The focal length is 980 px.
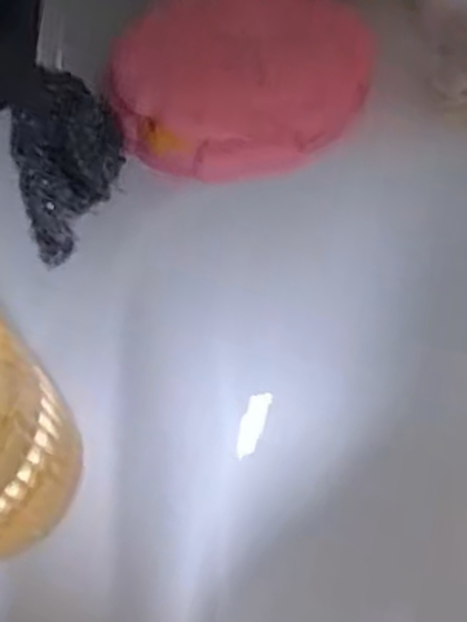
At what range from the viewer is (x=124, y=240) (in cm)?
47.7

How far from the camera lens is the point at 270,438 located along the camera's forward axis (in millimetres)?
511

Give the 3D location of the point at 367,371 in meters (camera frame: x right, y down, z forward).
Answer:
(0.068, 0.030, 0.504)

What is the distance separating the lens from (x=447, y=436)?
19.94 inches

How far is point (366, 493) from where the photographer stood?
1.691 ft

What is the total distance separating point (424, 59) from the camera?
45.4cm

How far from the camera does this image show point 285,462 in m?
0.513

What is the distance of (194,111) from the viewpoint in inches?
17.20

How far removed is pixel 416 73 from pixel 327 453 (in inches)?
7.77

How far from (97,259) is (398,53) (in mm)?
175

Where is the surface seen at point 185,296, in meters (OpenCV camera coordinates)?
(-0.024, -0.008, 0.492)

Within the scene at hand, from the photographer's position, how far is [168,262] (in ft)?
1.590

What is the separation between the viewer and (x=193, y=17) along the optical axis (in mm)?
441

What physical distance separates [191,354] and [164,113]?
0.127 m

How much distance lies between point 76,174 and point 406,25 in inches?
6.67

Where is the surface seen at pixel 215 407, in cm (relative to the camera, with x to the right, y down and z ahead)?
(-0.9, 4.8, 50.8)

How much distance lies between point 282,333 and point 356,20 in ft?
0.522

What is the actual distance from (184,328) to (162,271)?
0.032m
